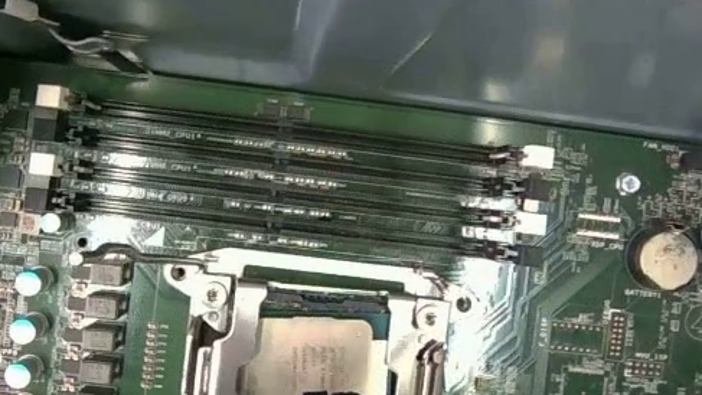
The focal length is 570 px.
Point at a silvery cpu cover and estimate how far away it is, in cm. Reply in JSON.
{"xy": [215, 353], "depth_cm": 17.6}
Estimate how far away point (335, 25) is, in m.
0.125
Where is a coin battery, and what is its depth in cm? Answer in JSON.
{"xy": [662, 257], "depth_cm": 18.7}
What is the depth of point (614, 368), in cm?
19.3
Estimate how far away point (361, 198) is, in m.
0.187
